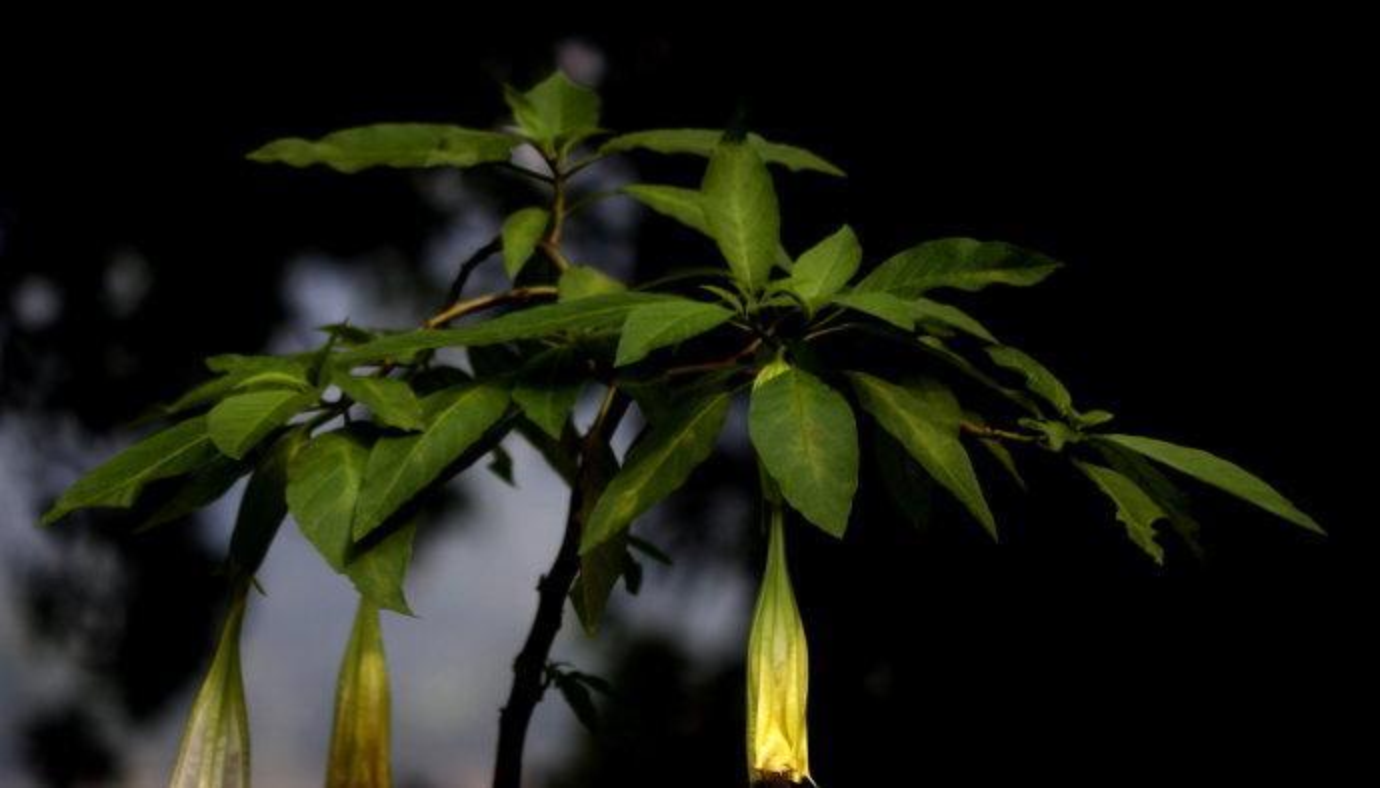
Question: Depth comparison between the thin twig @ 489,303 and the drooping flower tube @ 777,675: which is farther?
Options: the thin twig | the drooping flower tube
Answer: the thin twig

